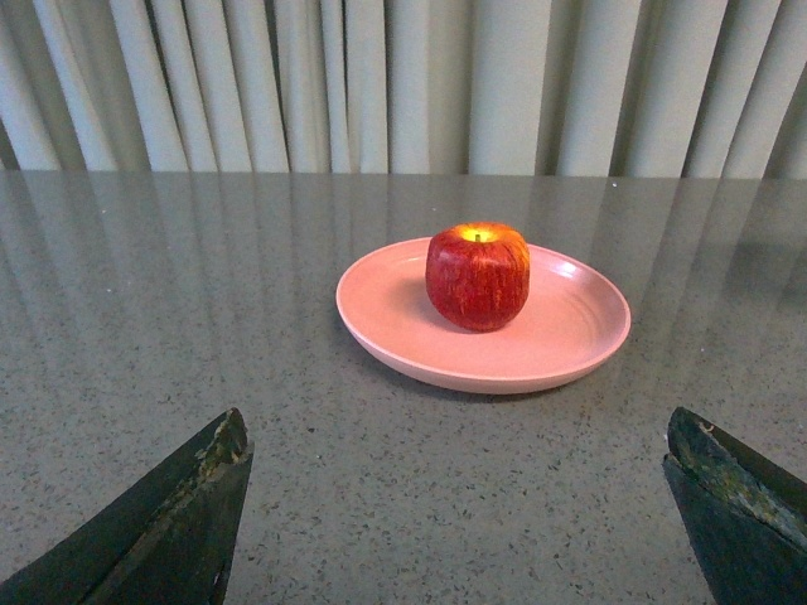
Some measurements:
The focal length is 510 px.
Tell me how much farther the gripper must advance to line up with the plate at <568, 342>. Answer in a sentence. Along the tool axis, the plate at <568, 342> sits beyond the tool tip by 19.9 centimetres.
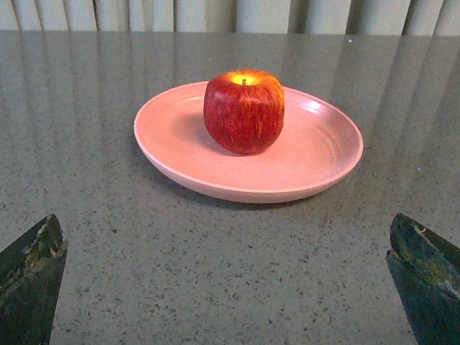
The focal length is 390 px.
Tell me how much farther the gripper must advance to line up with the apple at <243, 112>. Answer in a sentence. Along the tool axis, the apple at <243, 112> sits beyond the tool tip by 20.0 centimetres.
